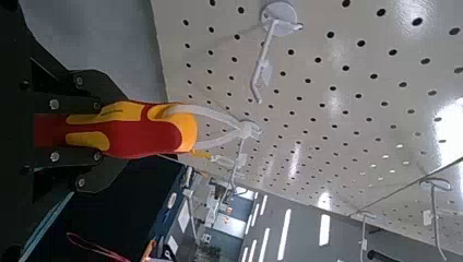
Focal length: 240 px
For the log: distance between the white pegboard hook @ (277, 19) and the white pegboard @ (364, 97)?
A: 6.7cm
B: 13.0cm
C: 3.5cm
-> B
